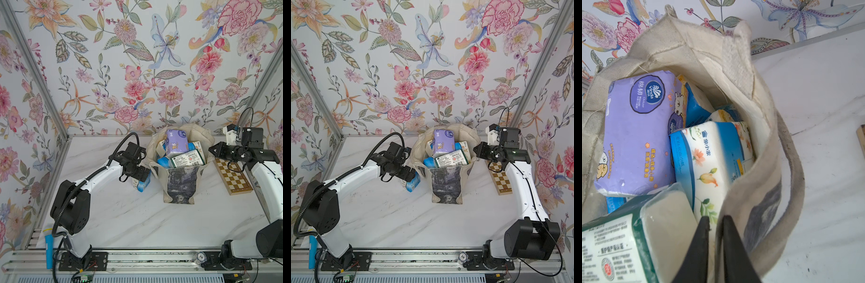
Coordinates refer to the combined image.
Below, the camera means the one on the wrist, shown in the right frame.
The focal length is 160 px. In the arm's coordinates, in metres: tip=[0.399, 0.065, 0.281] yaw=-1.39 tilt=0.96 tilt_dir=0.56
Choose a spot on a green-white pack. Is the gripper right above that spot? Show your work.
Green-white pack: at (611, 247)
Going straight down, the gripper lands at: (778, 213)
Gap right in the image ≈ -0.086 m
Gap up in the image ≈ -0.017 m
Image right, in the arm's axes = (cos(yaw), sin(yaw)) = (cos(-1.39), sin(-1.39)) = (0.180, -0.984)
Image up, in the arm's axes = (-sin(yaw), cos(yaw)) = (0.984, 0.180)
Move = gap right * image right + gap up * image up = -0.086 * (0.180, -0.984) + (-0.017) * (0.984, 0.180) = (-0.032, 0.082) m
New position = tip + move = (0.399, 0.065) + (-0.032, 0.082) = (0.367, 0.147) m
Length of the move = sqrt((-0.032)^2 + 0.082^2) = 0.088 m
Lined up (within 0.02 m)? 0.088 >= 0.02, so no
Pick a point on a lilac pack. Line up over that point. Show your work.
Lilac pack: at (638, 137)
Going straight down, the gripper lands at: (778, 213)
Gap right in the image ≈ -0.100 m
Gap up in the image ≈ 0.075 m
Image right, in the arm's axes = (cos(yaw), sin(yaw)) = (cos(-1.39), sin(-1.39)) = (0.180, -0.984)
Image up, in the arm's axes = (-sin(yaw), cos(yaw)) = (0.984, 0.180)
Move = gap right * image right + gap up * image up = -0.100 * (0.180, -0.984) + 0.075 * (0.984, 0.180) = (0.056, 0.112) m
New position = tip + move = (0.399, 0.065) + (0.056, 0.112) = (0.455, 0.177) m
Length of the move = sqrt(0.056^2 + 0.112^2) = 0.125 m
Lined up already (within 0.02 m)? 0.125 >= 0.02, so no
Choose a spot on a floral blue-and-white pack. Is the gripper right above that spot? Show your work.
Floral blue-and-white pack: at (708, 157)
Going straight down, the gripper lands at: (778, 213)
Gap right in the image ≈ -0.023 m
Gap up in the image ≈ 0.051 m
Image right, in the arm's axes = (cos(yaw), sin(yaw)) = (cos(-1.39), sin(-1.39)) = (0.180, -0.984)
Image up, in the arm's axes = (-sin(yaw), cos(yaw)) = (0.984, 0.180)
Move = gap right * image right + gap up * image up = -0.023 * (0.180, -0.984) + 0.051 * (0.984, 0.180) = (0.046, 0.032) m
New position = tip + move = (0.399, 0.065) + (0.046, 0.032) = (0.445, 0.097) m
Length of the move = sqrt(0.046^2 + 0.032^2) = 0.056 m
Lined up (within 0.02 m)? 0.056 >= 0.02, so no
